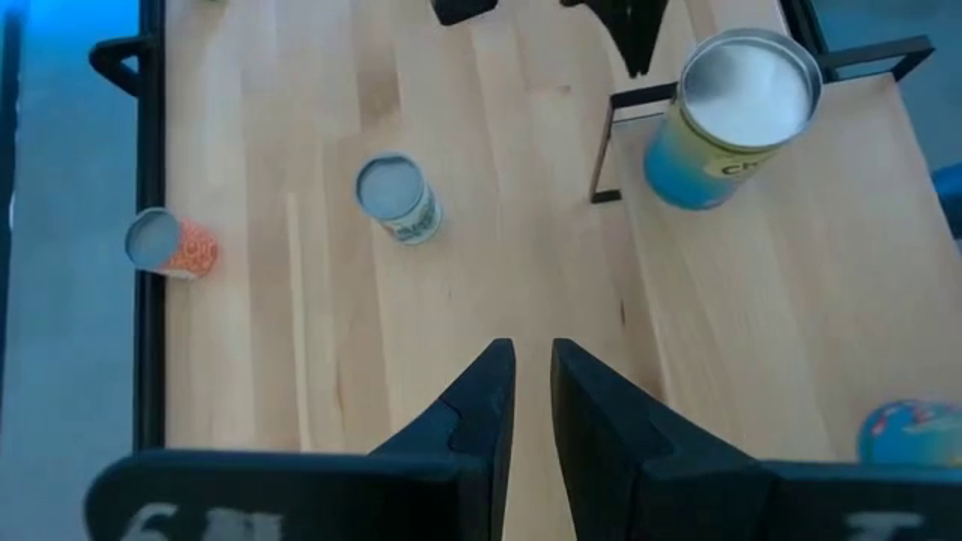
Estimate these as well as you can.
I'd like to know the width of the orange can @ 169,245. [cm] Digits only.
5.9

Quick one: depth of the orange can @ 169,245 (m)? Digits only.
0.485

